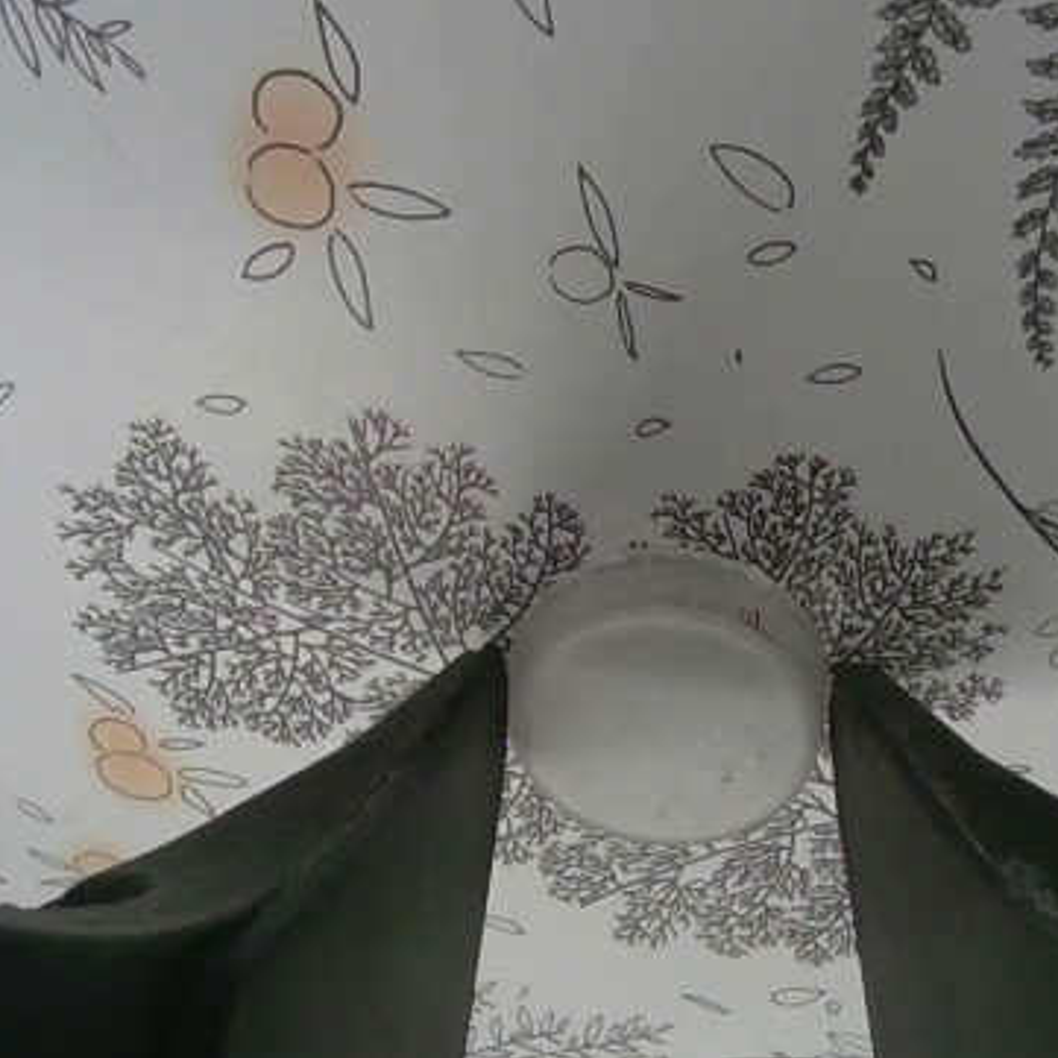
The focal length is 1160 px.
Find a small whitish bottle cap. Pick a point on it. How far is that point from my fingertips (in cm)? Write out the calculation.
Where the fingertips would meet: at (666, 680), depth ≈ 14.9 cm
Small whitish bottle cap: at (669, 698), depth ≈ 13.8 cm
Forward = object depth - fingertip depth = 13.8 - 14.9 = -1.1 cm
Right of the fingertips ≈ 0.1 cm
Down from the fingertips ≈ 0.1 cm
Straight-line distance = √(forward² + right² + down²) = √((-1.1)² + 0.1² + 0.1²) = 1.1 cm
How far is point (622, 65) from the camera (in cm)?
11.1
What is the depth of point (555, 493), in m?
0.14
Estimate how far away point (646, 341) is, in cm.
12.7
